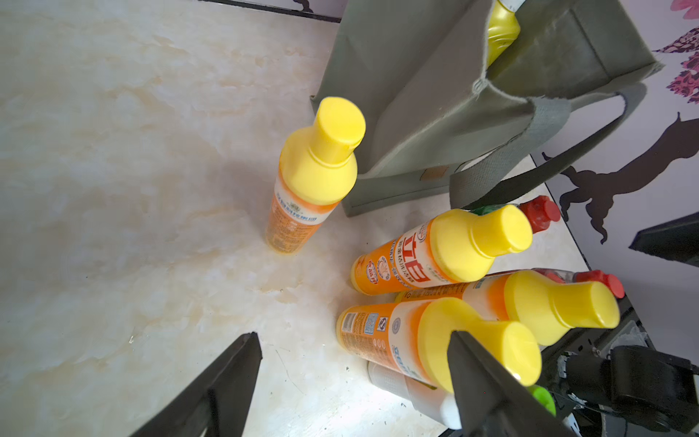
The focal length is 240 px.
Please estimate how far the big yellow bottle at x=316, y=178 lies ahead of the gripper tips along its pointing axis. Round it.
8 cm.
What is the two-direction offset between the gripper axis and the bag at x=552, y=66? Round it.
24 cm to the right and 10 cm up.
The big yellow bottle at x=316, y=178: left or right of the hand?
Left.
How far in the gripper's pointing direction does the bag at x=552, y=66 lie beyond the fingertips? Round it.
28 cm.
